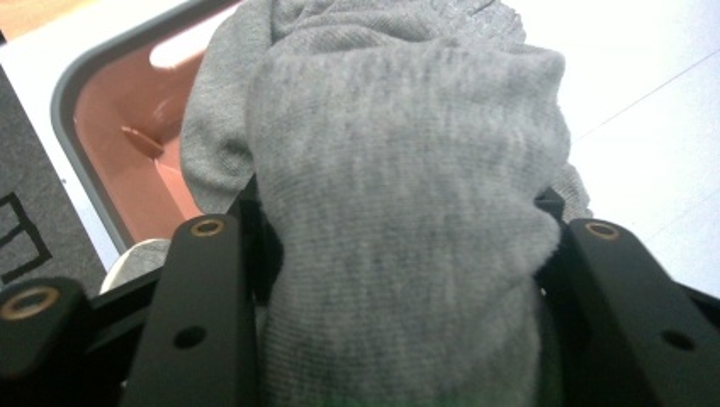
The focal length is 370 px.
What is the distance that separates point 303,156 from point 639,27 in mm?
377

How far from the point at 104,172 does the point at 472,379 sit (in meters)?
0.207

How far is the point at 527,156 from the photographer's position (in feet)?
0.253

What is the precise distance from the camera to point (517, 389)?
0.222 ft

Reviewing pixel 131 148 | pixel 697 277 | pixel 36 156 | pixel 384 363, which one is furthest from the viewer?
pixel 36 156

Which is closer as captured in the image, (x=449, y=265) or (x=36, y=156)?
(x=449, y=265)

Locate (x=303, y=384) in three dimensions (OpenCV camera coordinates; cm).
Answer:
(-1.1, 3.3, 6.8)

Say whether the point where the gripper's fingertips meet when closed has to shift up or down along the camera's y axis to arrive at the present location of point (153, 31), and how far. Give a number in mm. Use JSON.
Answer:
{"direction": "up", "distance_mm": 92}

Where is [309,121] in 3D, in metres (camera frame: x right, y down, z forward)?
(-0.011, -0.018, 0.078)

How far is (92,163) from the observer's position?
0.617ft

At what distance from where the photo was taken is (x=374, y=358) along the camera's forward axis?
0.065 meters

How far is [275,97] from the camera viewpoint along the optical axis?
0.083 m

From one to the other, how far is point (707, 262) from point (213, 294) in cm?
36.1

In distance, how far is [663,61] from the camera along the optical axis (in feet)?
1.017

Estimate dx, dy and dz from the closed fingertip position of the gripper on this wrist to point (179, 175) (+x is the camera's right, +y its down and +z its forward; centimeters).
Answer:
(-13.8, -1.6, 16.3)

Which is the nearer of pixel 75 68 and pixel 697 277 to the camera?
pixel 75 68

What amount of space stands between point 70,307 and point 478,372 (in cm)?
7.1

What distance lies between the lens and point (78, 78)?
0.642 feet

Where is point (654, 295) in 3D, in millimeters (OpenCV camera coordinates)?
(49, 15, 61)

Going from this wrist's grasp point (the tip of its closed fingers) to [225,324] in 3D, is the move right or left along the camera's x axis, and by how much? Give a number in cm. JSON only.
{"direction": "left", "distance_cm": 2.5}

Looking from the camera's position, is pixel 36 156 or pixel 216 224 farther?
pixel 36 156

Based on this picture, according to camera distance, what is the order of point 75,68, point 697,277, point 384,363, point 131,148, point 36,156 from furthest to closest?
1. point 36,156
2. point 697,277
3. point 131,148
4. point 75,68
5. point 384,363

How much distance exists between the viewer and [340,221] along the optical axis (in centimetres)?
7.1

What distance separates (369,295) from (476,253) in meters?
0.021

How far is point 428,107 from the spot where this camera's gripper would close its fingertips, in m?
0.036

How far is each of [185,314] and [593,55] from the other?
366mm

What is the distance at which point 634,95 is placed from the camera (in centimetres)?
30.2
